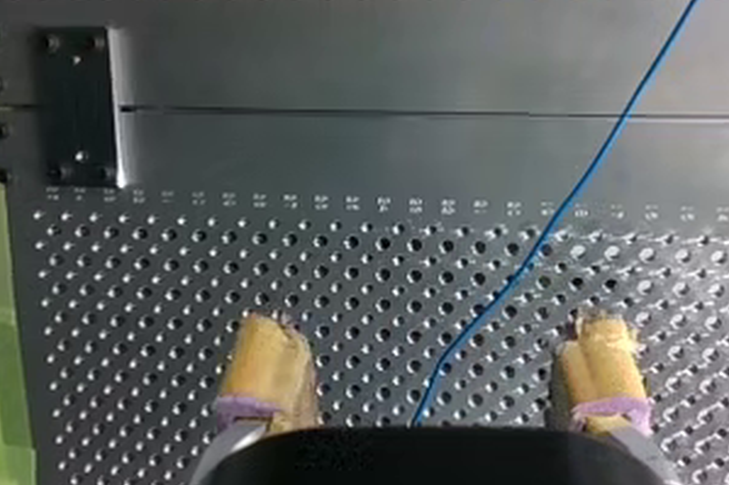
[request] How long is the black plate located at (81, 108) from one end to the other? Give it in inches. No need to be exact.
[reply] roughly 4 in
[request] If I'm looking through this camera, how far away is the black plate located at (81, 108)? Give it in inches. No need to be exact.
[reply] roughly 18 in
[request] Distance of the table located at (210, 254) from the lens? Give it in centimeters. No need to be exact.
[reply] roughly 47 cm
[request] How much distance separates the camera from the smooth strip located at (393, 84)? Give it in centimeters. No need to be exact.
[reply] roughly 43 cm
